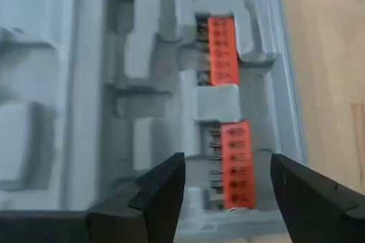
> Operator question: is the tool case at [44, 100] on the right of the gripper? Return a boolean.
False
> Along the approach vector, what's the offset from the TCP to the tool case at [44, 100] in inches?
1.3 inches
